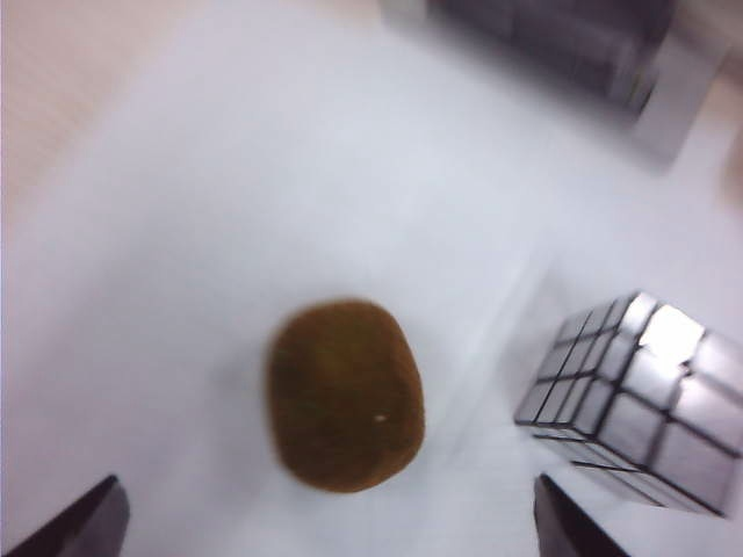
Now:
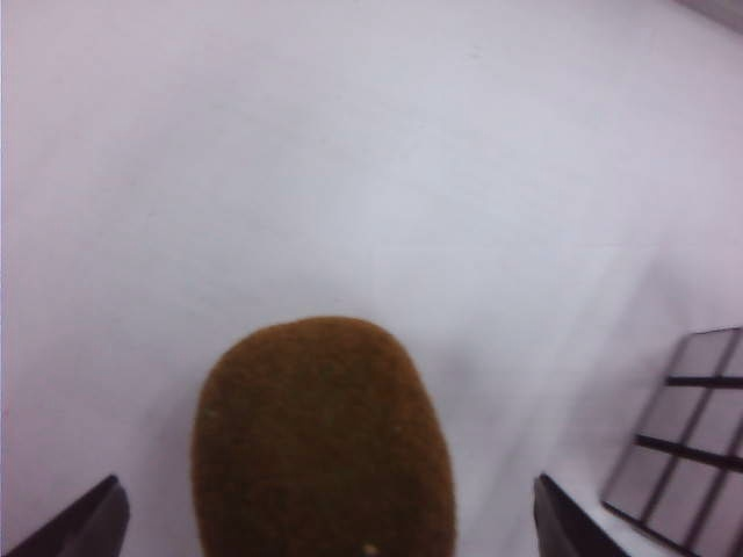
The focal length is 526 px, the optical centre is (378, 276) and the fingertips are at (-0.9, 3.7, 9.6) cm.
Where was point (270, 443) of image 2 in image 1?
[322, 363]
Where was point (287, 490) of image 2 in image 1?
[333, 388]
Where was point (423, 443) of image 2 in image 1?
[408, 366]
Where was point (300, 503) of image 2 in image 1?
[340, 394]
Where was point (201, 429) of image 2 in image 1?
[274, 362]
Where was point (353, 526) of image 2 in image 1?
[370, 405]
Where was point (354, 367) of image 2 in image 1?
[369, 323]
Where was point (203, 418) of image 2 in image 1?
[276, 355]
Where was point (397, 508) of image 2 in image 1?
[395, 397]
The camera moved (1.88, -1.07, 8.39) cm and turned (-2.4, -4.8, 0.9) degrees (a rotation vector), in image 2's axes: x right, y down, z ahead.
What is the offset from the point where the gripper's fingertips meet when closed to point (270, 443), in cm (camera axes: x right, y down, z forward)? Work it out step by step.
Match in image 1: (322, 363)
Lens distortion: small
Corrected for the turn = (322, 363) rotated by (2.4, 4.8, -0.9) degrees = (368, 341)
Disparity in y = 341 − 443 = -102 px
Pixels from centre = 341 − 276 = 65 px
Depth = (focal length × move down − pixels from centre × move ahead) / disparity = (526 × (-1.07) − 65 × 8.39) / (-102) = (-562.82 − 545.35) / (-102) = -1108.17 / (-102) = 10.9 cm
Right of the camera = (x − centre x) × depth / focal length = (270 − 378) × 10.9 / 526 = -2.2 cm
Down from the camera = (y − centre y) × depth / focal length = (443 − 276) × 10.9 / 526 = 3.5 cm
Offset = (right, down, depth) − fingertips = (-2.2, 3.5, 10.9) − (-0.9, 3.7, 9.6) = (-1.3, -0.2, 1.3) cm
Between the fingers? maybe
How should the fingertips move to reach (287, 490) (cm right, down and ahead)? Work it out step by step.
Match in image 1: (333, 388)
Lens distortion: small
Corrected for the turn = (333, 388) rotated by (2.4, 4.8, -0.9) degrees = (379, 365)
Disparity in y = 365 − 490 = -125 px
Pixels from centre = 365 − 276 = 89 px
Depth = (focal length × move down − pixels from centre × move ahead) / disparity = (526 × (-1.07) − 89 × 8.39) / (-125) = (-562.82 − 746.71) / (-125) = -1309.53 / (-125) = 10.5 cm
Right of the camera = (x − centre x) × depth / focal length = (287 − 378) × 10.5 / 526 = -1.8 cm
Down from the camera = (y − centre y) × depth / focal length = (490 − 276) × 10.5 / 526 = 4.3 cm
Offset = (right, down, depth) − fingertips = (-1.8, 4.3, 10.5) − (-0.9, 3.7, 9.6) = (-0.9, 0.6, 0.9) cm
Between the fingers? yes
